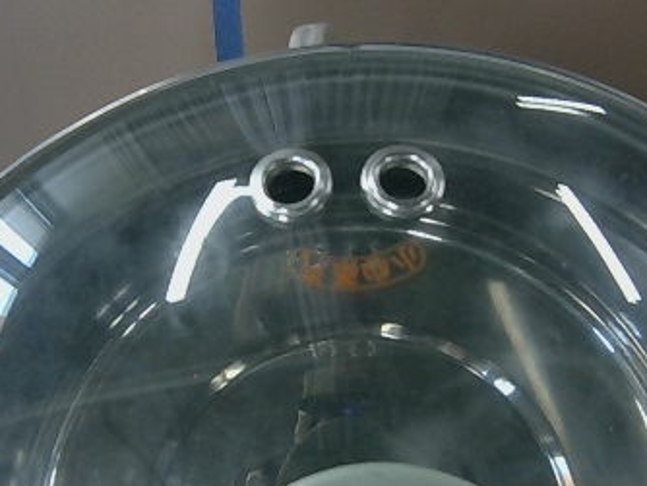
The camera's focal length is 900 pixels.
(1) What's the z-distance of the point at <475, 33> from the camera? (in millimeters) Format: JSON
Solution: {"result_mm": 331}
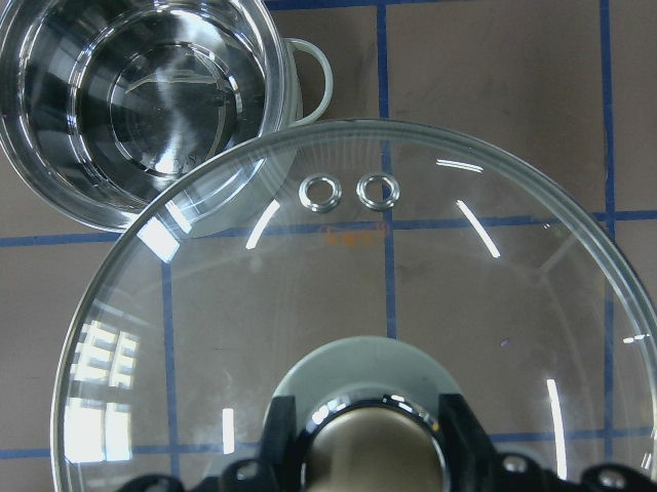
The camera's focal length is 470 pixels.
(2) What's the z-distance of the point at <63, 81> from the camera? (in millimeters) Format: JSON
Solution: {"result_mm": 424}
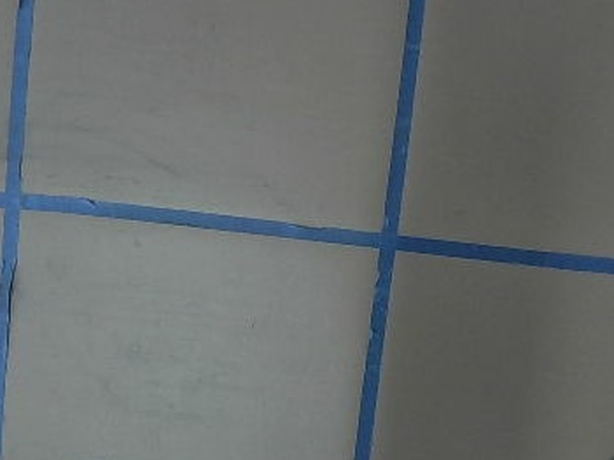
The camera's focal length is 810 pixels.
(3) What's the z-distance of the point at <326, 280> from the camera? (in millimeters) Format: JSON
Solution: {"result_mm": 512}
